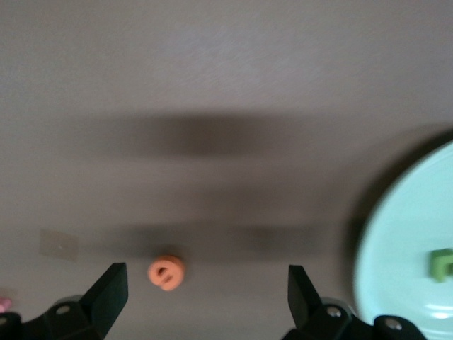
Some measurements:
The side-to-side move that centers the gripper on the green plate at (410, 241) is 15 centimetres to the right.
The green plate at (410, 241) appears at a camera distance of 20 centimetres.
